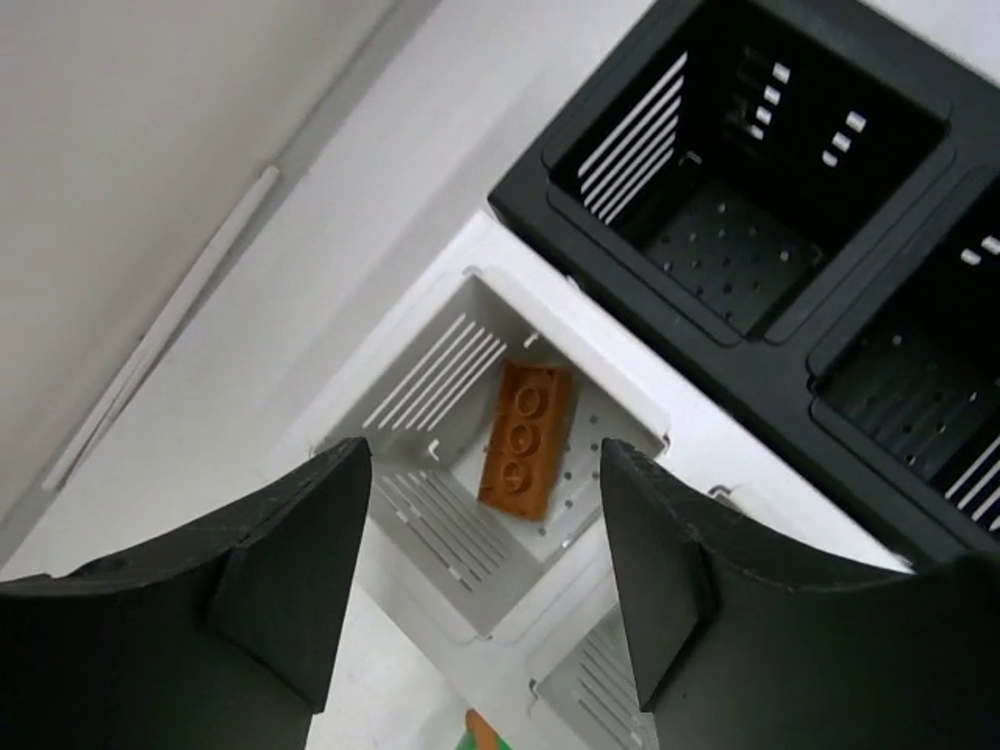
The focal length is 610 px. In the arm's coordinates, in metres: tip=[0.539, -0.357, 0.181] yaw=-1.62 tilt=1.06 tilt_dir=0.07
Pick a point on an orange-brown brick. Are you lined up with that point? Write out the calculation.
Orange-brown brick: pixel (533, 402)
Going straight down, the gripper lands at: (547, 462)
Offset right in the picture ≈ -0.005 m
Offset up in the picture ≈ 0.026 m
Picture right, in the arm's axes = (cos(yaw), sin(yaw)) = (cos(-1.62), sin(-1.62)) = (-0.049, -0.999)
Picture up, in the arm's axes = (-sin(yaw), cos(yaw)) = (0.999, -0.049)
Move = offset right × picture right + offset up × picture up = -0.005 × (-0.049, -0.999) + 0.026 × (0.999, -0.049) = (0.026, 0.004) m
Goal = tip + move = (0.539, -0.357) + (0.026, 0.004) = (0.565, -0.353) m
Distance to move = √(0.026² + 0.004²) = 0.026 m
Lined up (within 0.02 m)? 0.026 ≥ 0.02, so no
